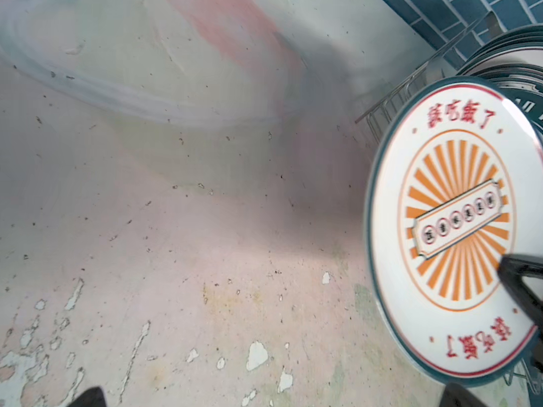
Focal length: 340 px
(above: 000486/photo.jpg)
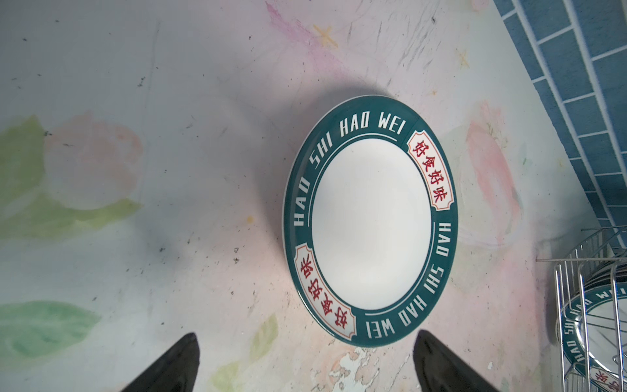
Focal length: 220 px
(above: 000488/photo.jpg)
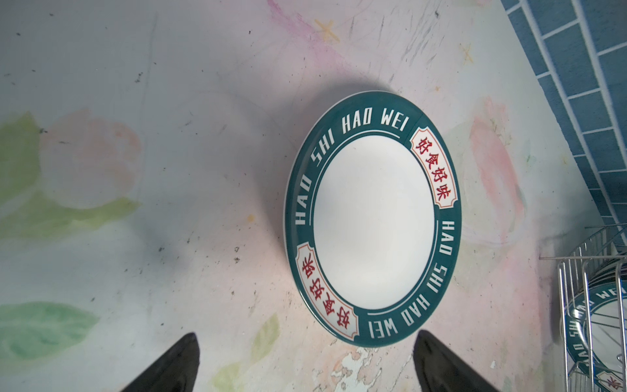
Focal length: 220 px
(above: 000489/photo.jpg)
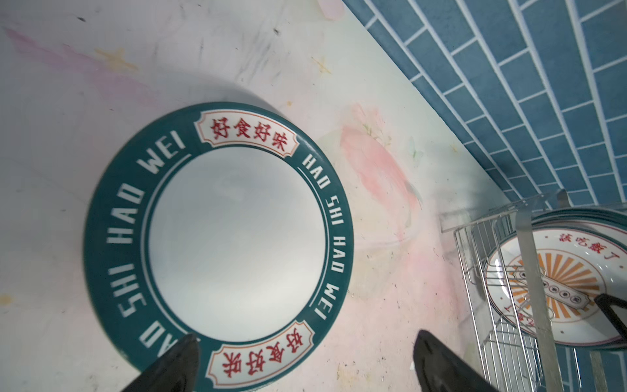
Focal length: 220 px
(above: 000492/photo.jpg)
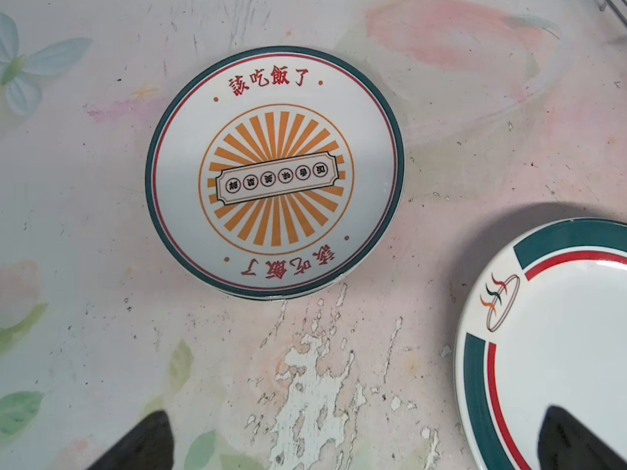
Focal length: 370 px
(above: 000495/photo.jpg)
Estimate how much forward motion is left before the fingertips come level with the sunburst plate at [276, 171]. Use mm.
197
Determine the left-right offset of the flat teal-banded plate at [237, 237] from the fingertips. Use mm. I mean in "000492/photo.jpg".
left by 52
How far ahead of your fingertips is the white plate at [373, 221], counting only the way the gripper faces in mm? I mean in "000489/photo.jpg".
105
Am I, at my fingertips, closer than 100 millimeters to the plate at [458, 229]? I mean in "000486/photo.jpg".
No.
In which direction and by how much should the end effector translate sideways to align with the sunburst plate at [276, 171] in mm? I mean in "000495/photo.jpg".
left by 53
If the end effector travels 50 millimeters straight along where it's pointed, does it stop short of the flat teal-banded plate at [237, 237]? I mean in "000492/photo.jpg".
Yes.
